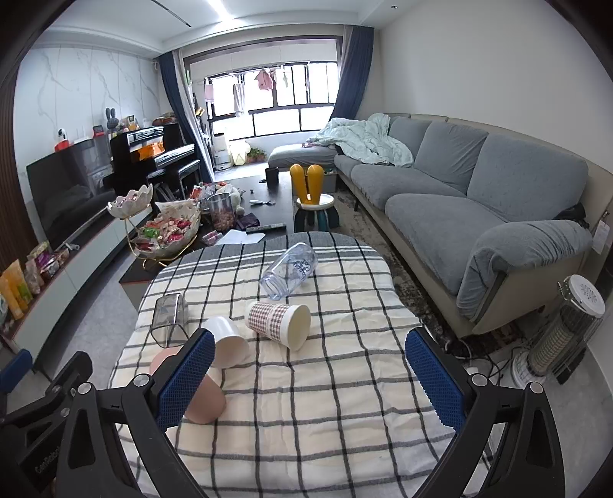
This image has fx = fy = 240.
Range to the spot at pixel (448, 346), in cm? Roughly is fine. approximately 80 cm
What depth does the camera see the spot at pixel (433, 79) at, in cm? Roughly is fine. approximately 153 cm
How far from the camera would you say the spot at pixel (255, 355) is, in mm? approximately 351 mm
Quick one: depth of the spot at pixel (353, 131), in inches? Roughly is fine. approximately 90 in
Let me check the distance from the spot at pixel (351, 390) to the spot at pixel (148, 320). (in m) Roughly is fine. approximately 0.42 m
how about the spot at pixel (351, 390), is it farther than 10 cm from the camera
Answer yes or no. yes
